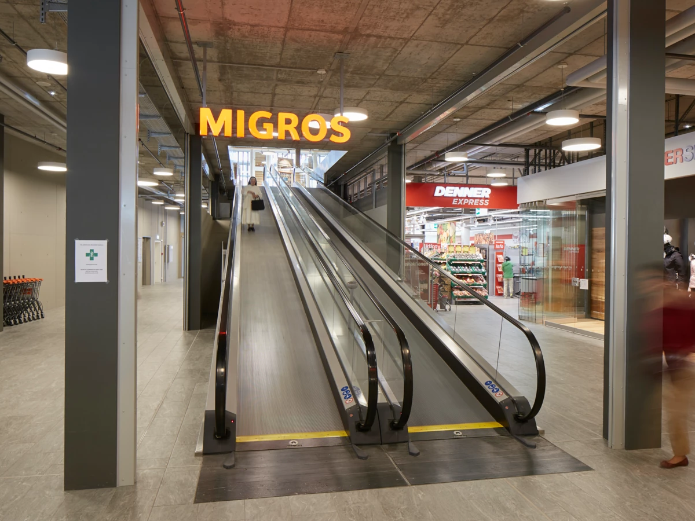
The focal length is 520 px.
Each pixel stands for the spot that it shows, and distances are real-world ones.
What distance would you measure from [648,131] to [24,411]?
6.60 m

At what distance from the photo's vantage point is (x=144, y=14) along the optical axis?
231 inches

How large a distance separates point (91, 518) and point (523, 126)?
9909mm

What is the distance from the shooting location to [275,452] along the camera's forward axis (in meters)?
4.31

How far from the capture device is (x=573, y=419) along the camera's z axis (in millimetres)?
5081

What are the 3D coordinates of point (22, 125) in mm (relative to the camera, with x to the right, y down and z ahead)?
(-7130, -2962, 11766)

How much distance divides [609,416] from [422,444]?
1.63 metres

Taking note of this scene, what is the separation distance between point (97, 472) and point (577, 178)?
402 inches

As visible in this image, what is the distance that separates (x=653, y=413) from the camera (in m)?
4.30

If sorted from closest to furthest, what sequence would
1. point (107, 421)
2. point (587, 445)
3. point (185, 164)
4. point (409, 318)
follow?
1. point (107, 421)
2. point (587, 445)
3. point (409, 318)
4. point (185, 164)

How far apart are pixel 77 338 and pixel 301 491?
187 cm

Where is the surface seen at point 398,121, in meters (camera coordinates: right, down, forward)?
(1.10, -2.99, 11.06)

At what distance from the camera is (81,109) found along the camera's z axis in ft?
12.1

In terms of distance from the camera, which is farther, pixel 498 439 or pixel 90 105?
pixel 498 439

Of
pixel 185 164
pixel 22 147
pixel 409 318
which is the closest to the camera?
pixel 409 318

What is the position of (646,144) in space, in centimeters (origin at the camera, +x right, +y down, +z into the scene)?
(257, -100, 431)

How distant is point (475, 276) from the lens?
17.6 m

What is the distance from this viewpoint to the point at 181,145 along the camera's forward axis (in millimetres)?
13066

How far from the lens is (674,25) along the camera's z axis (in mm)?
5401

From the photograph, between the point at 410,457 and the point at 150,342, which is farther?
the point at 150,342

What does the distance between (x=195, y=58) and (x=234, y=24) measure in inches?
47.1

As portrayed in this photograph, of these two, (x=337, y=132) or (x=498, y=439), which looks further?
(x=337, y=132)

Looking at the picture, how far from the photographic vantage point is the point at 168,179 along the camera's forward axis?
1916cm
